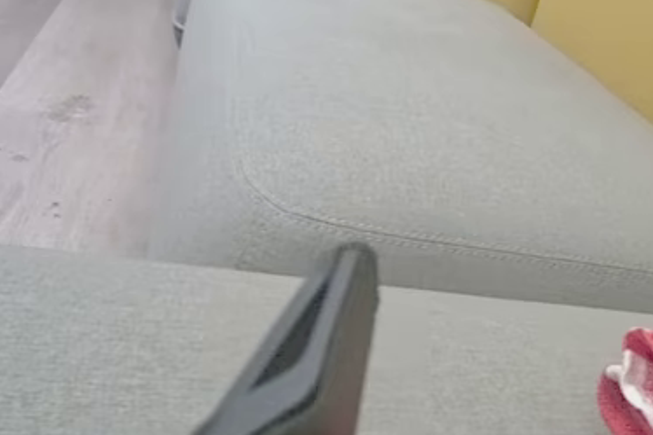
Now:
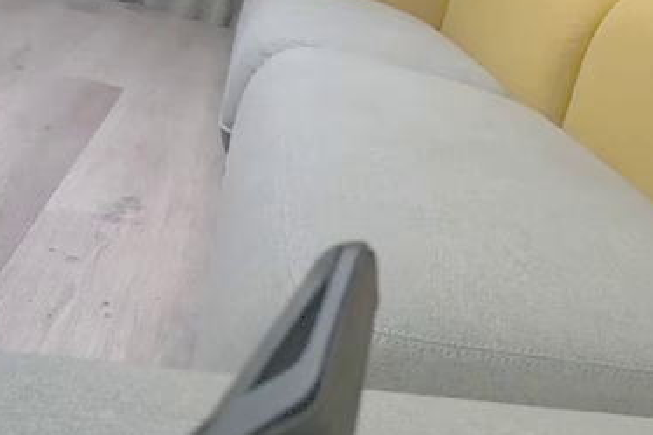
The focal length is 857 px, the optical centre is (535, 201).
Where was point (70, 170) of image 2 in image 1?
[15, 68]
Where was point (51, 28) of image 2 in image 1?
out of view
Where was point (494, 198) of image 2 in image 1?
[459, 90]
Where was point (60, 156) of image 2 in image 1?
[4, 53]
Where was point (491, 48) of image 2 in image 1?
out of view
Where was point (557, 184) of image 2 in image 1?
[525, 79]
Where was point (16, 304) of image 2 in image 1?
out of view
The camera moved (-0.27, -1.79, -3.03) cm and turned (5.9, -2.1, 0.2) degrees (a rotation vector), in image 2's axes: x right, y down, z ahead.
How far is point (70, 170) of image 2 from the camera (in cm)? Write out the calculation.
In image 1: (15, 68)
Lens distortion: too large to triangulate
Depth ~ 154.4 cm
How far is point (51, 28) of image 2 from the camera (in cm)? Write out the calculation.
In image 1: out of view, so can't triangulate
Depth ~ 249.2 cm
